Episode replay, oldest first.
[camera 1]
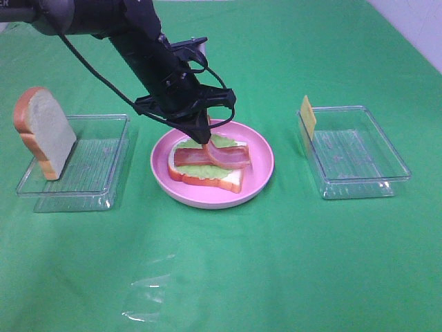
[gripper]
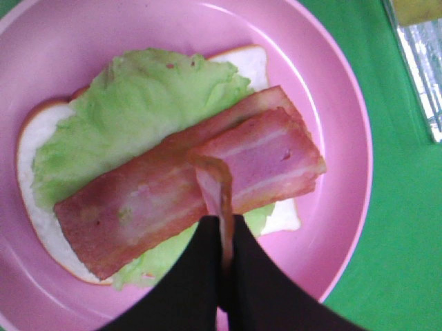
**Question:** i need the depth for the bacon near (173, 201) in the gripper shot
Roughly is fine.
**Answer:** The camera is separated from the bacon near (173, 201) in the gripper shot by 16 cm.

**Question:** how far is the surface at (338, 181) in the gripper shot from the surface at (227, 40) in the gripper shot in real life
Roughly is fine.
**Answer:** Measured in 3D, the distance from the surface at (227, 40) in the gripper shot to the surface at (338, 181) in the gripper shot is 11 cm.

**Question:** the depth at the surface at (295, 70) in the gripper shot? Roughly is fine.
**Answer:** Seen from the camera, the surface at (295, 70) in the gripper shot lies at a depth of 20 cm.

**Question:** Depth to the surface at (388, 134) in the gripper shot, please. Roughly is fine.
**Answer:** The depth of the surface at (388, 134) in the gripper shot is 24 cm.

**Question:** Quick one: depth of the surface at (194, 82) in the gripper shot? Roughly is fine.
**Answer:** Judging by eye, the surface at (194, 82) in the gripper shot is 16 cm from the camera.

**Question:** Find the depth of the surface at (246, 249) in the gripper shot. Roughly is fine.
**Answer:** From the lens, the surface at (246, 249) in the gripper shot is about 9 cm away.

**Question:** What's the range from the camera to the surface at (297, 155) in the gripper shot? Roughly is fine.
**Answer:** In camera coordinates, the surface at (297, 155) in the gripper shot has a depth of 18 cm.

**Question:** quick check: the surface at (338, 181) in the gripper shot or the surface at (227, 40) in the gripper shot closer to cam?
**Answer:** Between the surface at (338, 181) in the gripper shot and the surface at (227, 40) in the gripper shot, the one closer to the camera is the surface at (227, 40) in the gripper shot.

